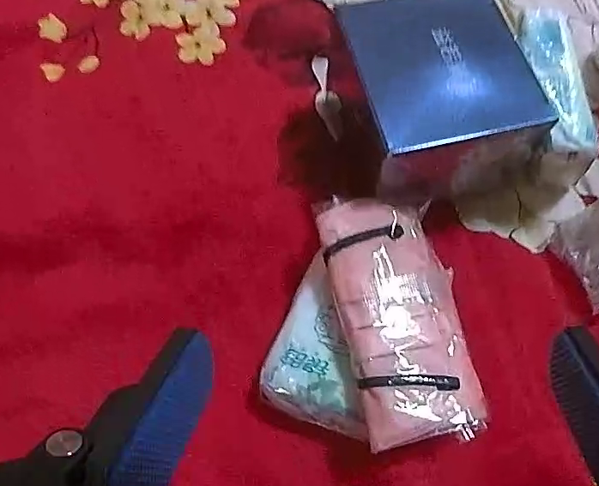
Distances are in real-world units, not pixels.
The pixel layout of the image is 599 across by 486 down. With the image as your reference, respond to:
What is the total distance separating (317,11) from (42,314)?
7.99 inches

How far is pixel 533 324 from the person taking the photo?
218 mm

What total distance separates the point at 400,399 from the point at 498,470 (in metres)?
0.068

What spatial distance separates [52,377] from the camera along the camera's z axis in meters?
0.209

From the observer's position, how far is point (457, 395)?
0.564 ft

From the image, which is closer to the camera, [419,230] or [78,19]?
[419,230]

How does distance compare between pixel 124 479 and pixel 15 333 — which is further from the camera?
pixel 15 333

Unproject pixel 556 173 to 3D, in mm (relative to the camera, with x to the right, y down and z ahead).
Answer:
(117, -31, 220)

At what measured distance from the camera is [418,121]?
183mm

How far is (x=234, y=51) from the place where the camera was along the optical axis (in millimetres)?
253

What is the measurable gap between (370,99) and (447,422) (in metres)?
0.118

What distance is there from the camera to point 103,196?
229 millimetres

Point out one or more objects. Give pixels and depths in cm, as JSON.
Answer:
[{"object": "blue box", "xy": [442, 74], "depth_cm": 18.9}, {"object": "red flowered blanket", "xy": [47, 151], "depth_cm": 23.3}, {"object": "teal tissue pack", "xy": [296, 364], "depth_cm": 19.3}]

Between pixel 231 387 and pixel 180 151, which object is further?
pixel 180 151

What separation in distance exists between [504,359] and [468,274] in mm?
42

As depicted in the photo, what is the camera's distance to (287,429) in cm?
20.4

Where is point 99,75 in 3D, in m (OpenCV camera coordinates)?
(-0.104, -0.082, 0.247)

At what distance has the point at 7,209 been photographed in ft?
0.734
